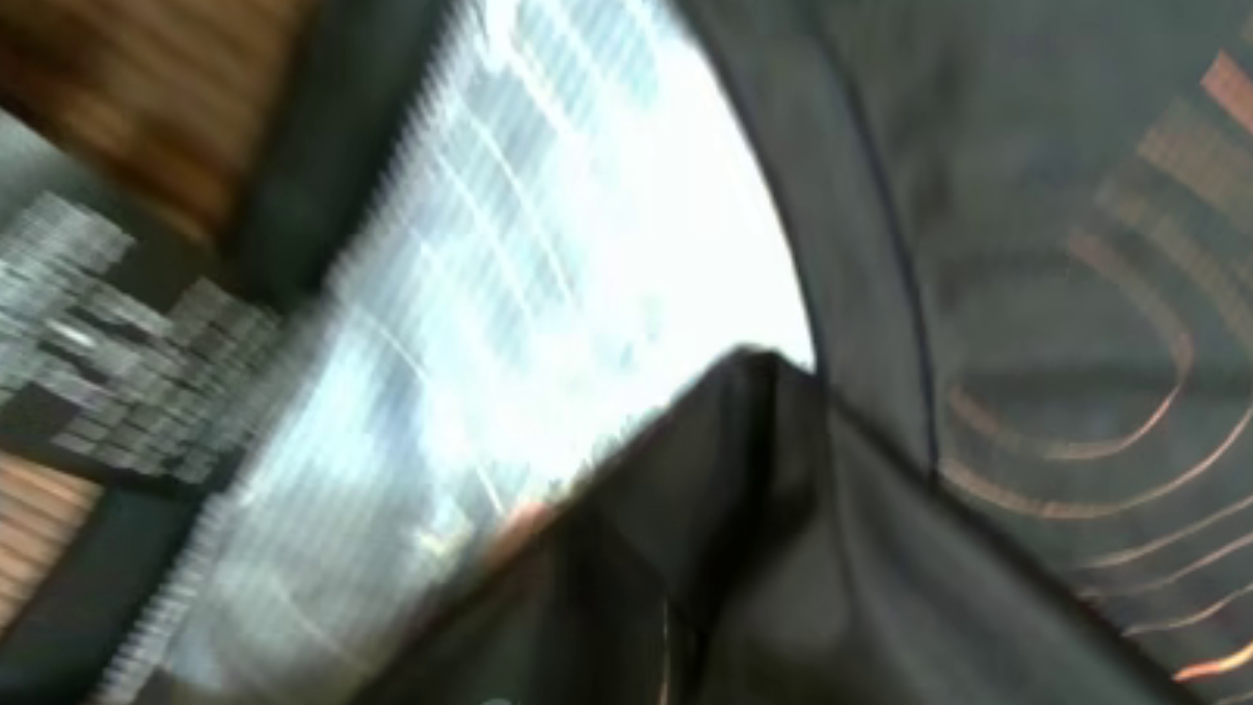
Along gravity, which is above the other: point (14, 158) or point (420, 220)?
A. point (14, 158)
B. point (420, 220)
A. point (14, 158)
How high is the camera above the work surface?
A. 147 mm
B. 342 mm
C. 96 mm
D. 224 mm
A. 147 mm
